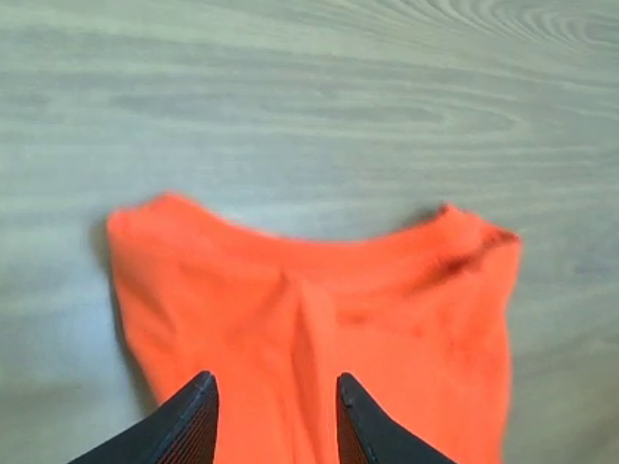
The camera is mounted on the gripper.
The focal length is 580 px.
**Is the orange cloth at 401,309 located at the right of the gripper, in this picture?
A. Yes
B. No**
A

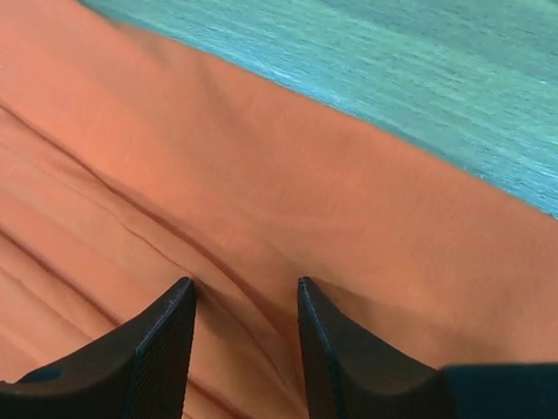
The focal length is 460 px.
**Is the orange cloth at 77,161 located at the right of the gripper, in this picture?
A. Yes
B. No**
B

